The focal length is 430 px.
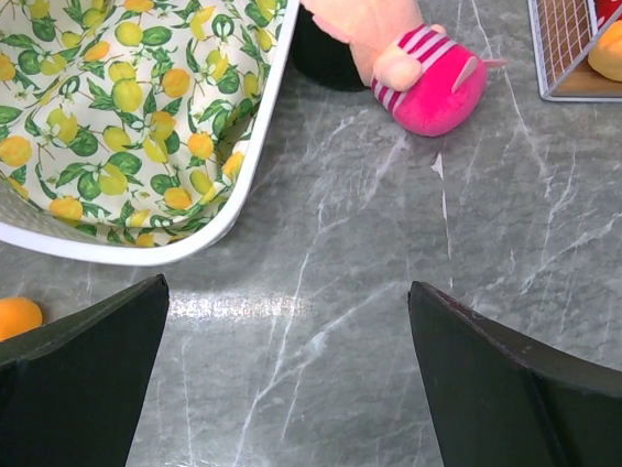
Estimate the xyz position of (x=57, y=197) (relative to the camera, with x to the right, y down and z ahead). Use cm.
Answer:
(-19.3, -2.7, 32.3)

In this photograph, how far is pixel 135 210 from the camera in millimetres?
338

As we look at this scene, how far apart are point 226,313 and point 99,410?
0.861ft

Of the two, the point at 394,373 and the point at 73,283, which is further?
the point at 73,283

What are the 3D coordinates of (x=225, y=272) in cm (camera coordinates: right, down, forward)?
(-7.4, 3.4, 37.0)

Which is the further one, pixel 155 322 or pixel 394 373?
pixel 394 373

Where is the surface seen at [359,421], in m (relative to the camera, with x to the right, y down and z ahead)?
(0.038, 0.148, 0.337)

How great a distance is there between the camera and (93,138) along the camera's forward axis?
0.321 metres

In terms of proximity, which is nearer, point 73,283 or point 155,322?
point 155,322

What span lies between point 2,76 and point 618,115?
52.2 cm

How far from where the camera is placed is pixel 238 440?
336mm

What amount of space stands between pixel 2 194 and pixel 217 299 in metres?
0.195

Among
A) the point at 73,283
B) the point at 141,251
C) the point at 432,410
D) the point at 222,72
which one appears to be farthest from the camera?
the point at 73,283

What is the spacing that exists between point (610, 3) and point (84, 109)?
0.420 meters

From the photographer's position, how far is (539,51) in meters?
0.410

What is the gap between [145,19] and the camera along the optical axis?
1.091 ft

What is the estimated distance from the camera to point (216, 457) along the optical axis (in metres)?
0.333

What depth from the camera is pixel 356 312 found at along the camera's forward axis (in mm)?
359

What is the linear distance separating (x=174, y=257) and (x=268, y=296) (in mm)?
103

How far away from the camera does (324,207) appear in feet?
1.256

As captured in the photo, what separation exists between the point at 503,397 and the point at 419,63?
305mm

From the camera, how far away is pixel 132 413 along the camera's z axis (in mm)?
120

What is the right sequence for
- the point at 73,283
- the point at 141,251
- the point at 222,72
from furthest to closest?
1. the point at 73,283
2. the point at 222,72
3. the point at 141,251
